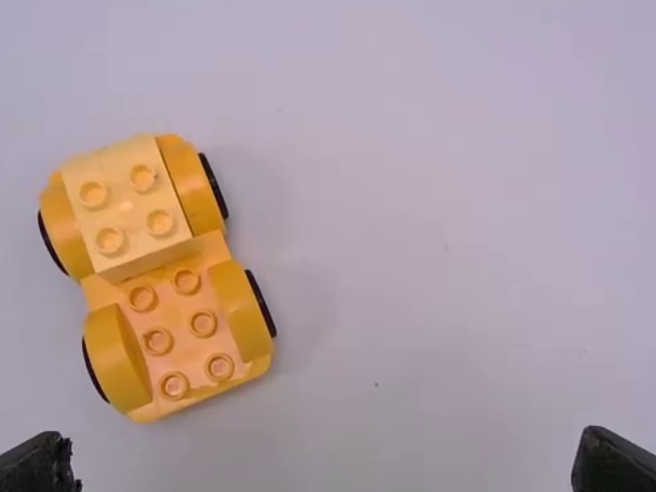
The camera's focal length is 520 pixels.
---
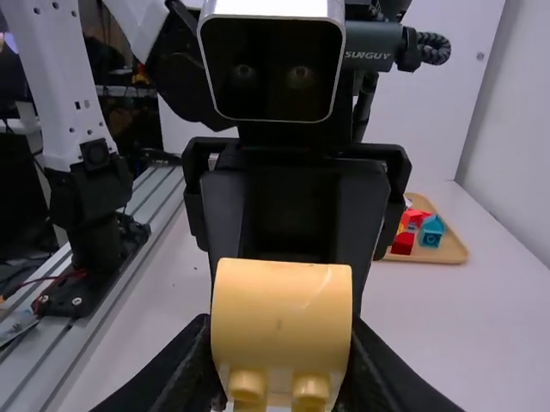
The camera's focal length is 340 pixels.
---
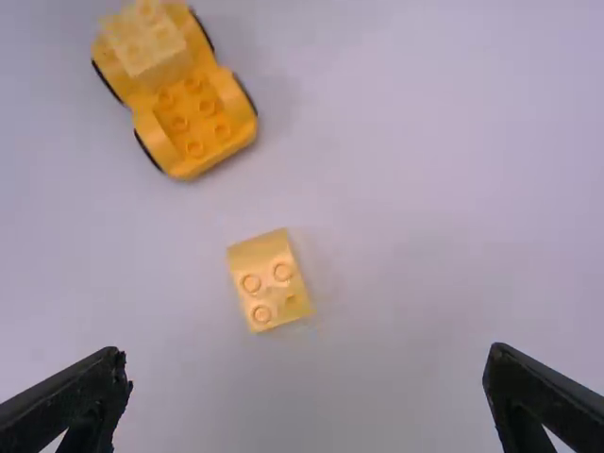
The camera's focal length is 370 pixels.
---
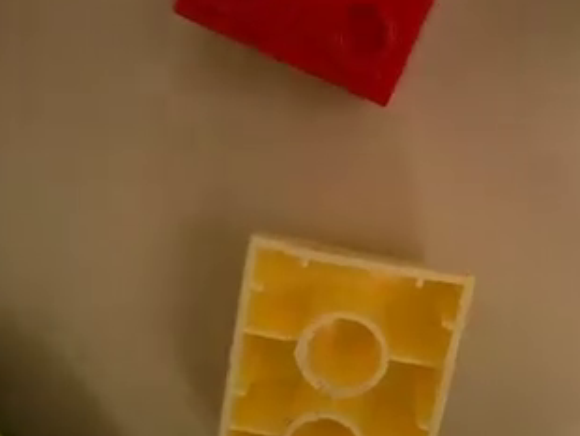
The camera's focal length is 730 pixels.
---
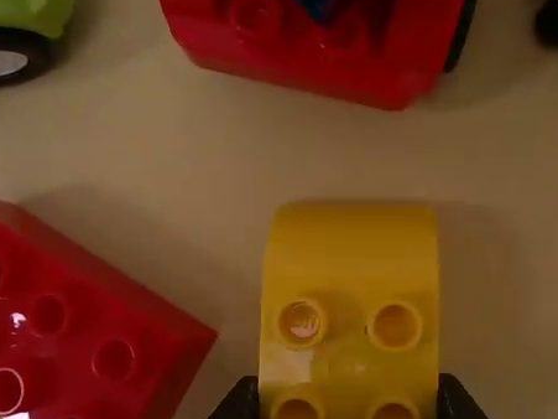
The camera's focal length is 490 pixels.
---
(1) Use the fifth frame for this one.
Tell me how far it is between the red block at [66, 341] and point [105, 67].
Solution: 70 millimetres.
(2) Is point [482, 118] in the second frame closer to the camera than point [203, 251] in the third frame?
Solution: No.
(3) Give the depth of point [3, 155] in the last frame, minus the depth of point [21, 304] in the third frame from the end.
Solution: -60 millimetres.
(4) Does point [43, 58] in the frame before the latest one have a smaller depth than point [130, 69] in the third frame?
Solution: Yes.
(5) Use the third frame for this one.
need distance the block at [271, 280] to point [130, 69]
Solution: 120 millimetres.
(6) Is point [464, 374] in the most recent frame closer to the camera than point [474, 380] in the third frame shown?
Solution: Yes.
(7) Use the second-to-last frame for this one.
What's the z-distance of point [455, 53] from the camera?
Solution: 117 millimetres.
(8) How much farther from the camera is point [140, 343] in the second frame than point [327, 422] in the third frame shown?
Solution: 217 millimetres.
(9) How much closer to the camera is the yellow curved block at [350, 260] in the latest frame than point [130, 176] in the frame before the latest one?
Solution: 41 millimetres.
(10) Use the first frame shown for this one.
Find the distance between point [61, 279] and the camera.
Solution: 192 millimetres.
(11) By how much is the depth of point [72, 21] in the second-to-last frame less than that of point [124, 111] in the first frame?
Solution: 90 millimetres.
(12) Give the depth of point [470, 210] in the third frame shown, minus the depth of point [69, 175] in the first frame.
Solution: 37 millimetres.
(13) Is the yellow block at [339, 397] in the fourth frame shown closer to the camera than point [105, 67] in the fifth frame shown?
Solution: Yes.
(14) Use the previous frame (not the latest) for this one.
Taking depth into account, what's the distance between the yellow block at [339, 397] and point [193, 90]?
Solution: 55 millimetres.
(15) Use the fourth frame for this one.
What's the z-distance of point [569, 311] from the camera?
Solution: 125 millimetres.
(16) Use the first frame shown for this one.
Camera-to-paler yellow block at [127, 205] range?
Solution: 162 millimetres.
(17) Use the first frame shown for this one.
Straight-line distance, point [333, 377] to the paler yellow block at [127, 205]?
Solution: 95 millimetres.
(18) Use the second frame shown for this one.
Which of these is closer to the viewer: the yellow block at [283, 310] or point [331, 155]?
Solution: The yellow block at [283, 310].
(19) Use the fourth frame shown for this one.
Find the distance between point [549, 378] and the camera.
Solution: 128 millimetres.
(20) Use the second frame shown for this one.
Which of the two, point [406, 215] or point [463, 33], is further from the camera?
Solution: Point [463, 33].
